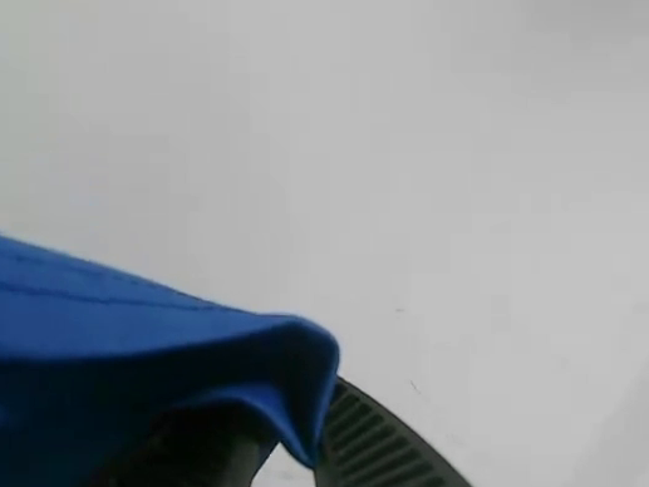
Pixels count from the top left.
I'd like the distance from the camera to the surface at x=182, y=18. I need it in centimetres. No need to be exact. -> 27 centimetres.
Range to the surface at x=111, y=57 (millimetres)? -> 260 millimetres.
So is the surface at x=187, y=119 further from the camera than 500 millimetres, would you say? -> No.
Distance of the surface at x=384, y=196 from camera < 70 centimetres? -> Yes.
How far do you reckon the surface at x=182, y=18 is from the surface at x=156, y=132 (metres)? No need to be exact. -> 0.05 metres.
